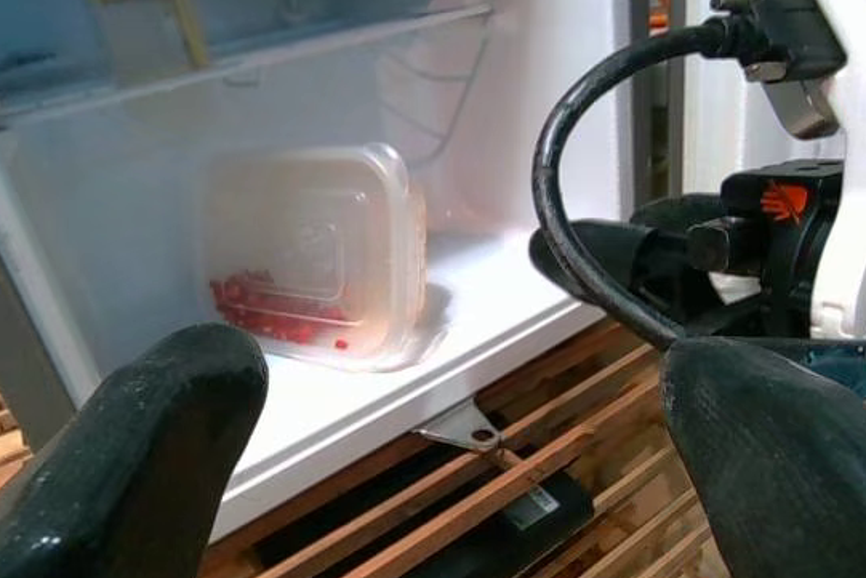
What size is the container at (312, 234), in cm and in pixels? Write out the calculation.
Actual size ~ 13.3 cm
Endpoints: (312, 149), (312, 359)
Size in pixels = 359 - 149 = 210 px
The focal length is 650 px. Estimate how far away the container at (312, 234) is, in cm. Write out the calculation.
Depth = focal length * actual size / size in pixels = 650 * 13.3 / 210 = 41.2 cm
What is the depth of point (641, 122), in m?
0.420
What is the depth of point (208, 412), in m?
0.080
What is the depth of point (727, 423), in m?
0.084
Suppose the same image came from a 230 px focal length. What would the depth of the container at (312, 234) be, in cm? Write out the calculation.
Depth = focal length * actual size / size in pixels = 230 * 13.3 / 210 = 14.6 cm
